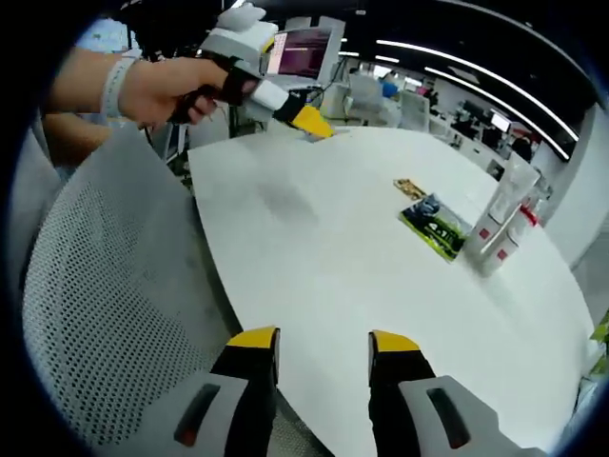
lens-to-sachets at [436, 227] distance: 298 mm
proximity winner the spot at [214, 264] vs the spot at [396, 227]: the spot at [214, 264]
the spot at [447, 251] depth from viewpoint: 262 mm
